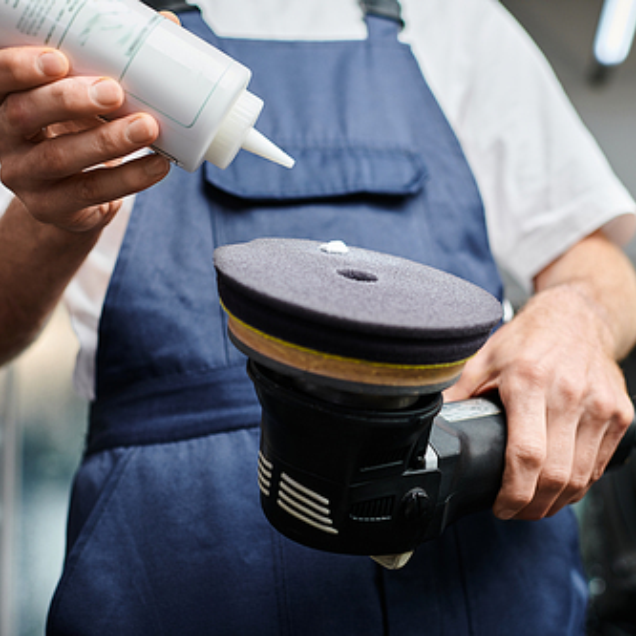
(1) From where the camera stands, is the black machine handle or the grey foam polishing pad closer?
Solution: grey foam polishing pad
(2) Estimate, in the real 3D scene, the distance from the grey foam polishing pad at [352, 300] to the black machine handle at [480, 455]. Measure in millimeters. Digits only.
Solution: 178
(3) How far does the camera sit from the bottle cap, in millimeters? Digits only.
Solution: 494
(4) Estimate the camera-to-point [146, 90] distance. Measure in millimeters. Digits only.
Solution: 466
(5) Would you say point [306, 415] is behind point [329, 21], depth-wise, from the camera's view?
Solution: No.
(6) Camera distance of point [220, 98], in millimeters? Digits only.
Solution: 469
